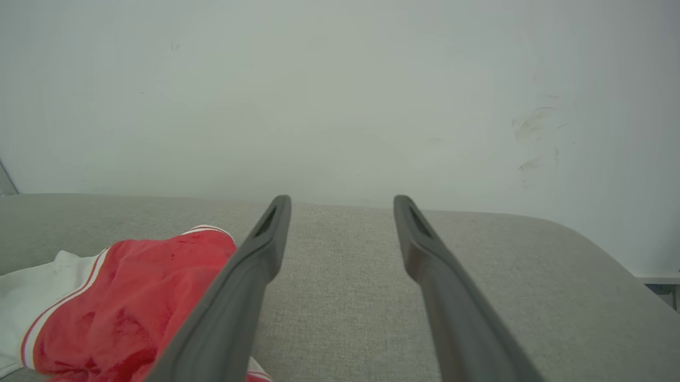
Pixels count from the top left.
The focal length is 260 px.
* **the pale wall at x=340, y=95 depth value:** 52.7 cm.
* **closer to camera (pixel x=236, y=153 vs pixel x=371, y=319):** Pixel x=371, y=319.
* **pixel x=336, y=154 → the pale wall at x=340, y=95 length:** 12.6 cm.
